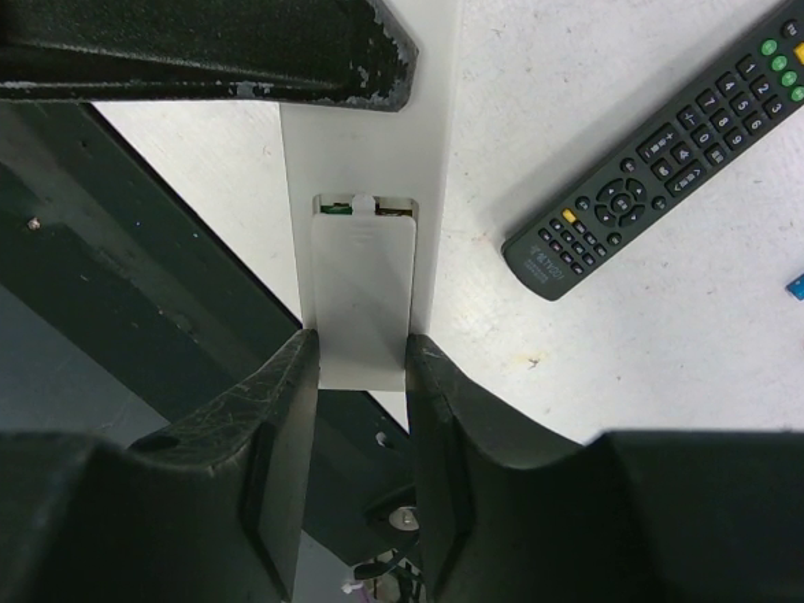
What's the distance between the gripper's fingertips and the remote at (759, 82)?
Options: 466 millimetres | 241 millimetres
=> 241 millimetres
